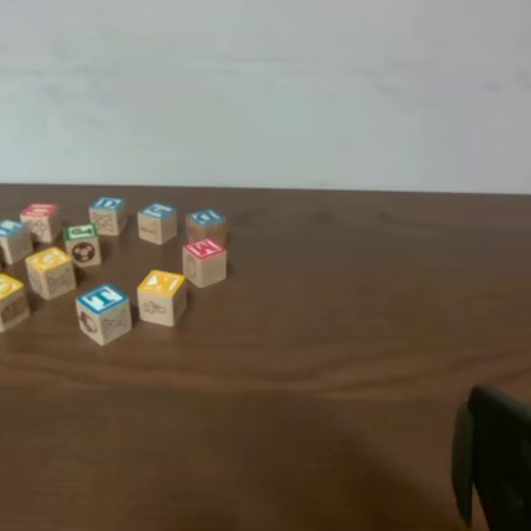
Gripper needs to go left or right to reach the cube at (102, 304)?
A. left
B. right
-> A. left
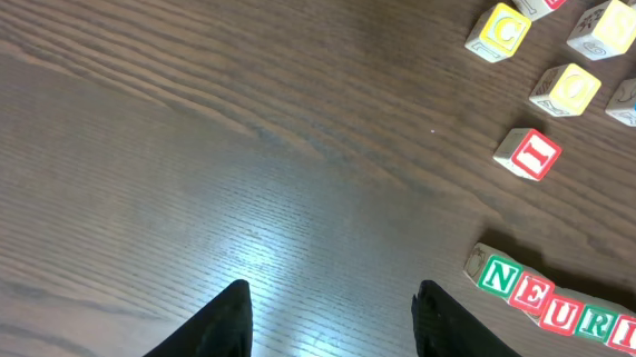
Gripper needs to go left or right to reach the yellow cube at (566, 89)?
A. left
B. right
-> B. right
